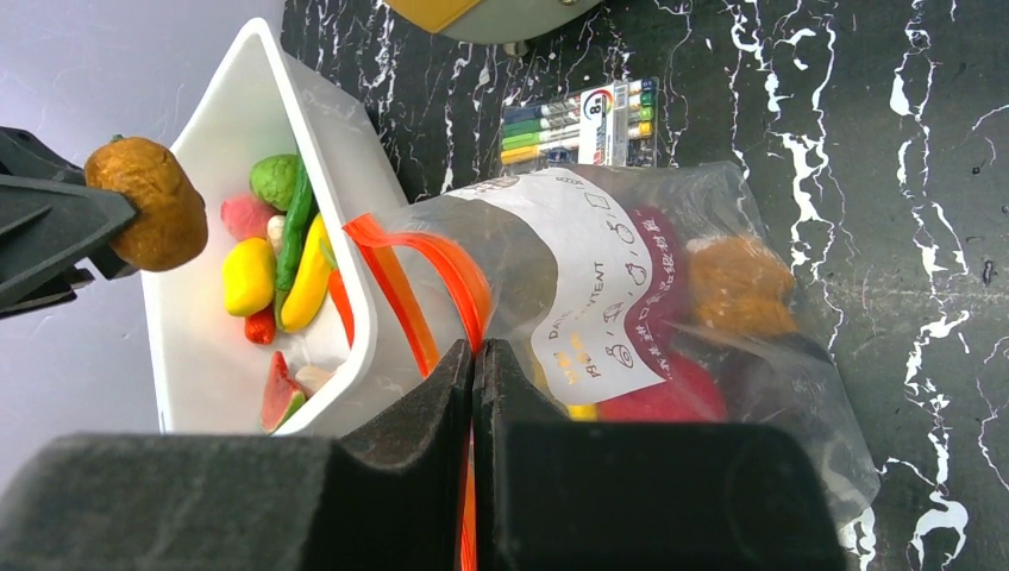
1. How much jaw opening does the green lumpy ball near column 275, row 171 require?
Around 5.4 cm, I'd say.
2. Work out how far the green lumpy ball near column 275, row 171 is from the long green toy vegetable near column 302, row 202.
They're about 5.0 cm apart.
